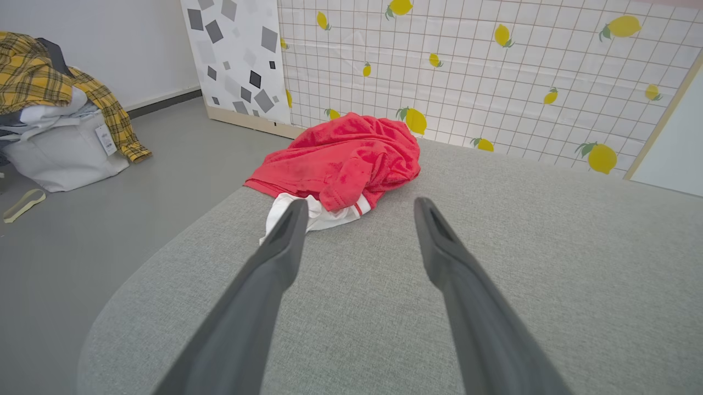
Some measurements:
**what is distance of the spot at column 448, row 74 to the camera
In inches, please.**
34

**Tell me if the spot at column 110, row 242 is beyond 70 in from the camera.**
Nope

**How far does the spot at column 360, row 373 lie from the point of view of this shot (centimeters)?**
19

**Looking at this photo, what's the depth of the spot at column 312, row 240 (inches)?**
11

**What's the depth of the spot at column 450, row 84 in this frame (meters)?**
0.89

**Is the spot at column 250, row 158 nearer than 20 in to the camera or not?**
Nope

